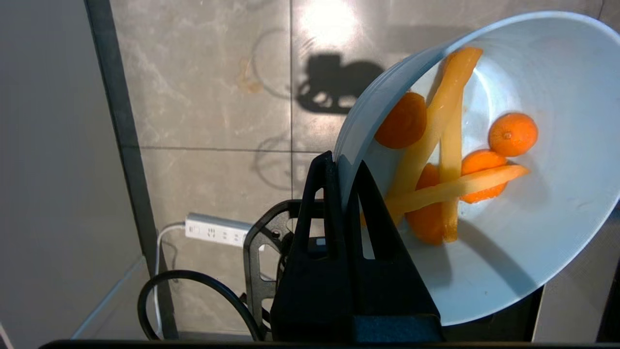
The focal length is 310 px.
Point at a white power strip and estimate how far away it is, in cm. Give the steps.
Pixel: (218, 230)
Edges: (215, 242), (219, 217)
Apparent size = sqrt((219 - 215)^2 + (242 - 217)^2) = 25 px
Actual size: about 6.5 cm
Depth = focal length * actual size / apparent size = 310 * 6.5 / 25 = 80.6 cm
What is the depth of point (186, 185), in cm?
79.7
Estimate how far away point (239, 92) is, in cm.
70.0
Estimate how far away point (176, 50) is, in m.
0.671
